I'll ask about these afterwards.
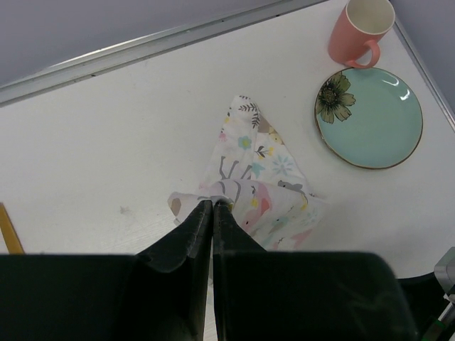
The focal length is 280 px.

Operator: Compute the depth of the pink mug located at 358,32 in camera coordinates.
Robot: Approx. 44.3 centimeters
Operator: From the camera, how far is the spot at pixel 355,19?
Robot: Approx. 48.5 centimeters
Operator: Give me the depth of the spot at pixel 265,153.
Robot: Approx. 49.3 centimeters
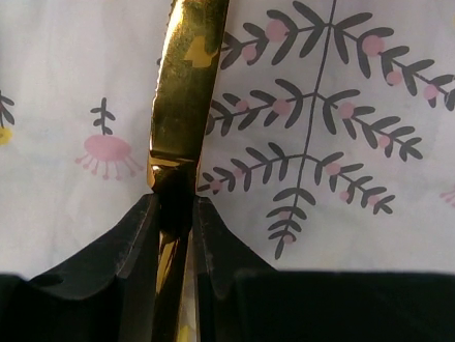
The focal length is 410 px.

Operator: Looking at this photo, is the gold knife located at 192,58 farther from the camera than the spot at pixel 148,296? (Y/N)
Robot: Y
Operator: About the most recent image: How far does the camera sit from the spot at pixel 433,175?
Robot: Approx. 16.1 centimeters
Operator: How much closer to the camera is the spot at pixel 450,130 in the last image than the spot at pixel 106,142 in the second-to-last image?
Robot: 32.9 centimeters
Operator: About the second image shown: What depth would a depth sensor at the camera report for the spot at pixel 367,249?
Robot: Approx. 16.7 centimeters
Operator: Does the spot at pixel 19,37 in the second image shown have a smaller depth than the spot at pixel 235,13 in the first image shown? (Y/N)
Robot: Y
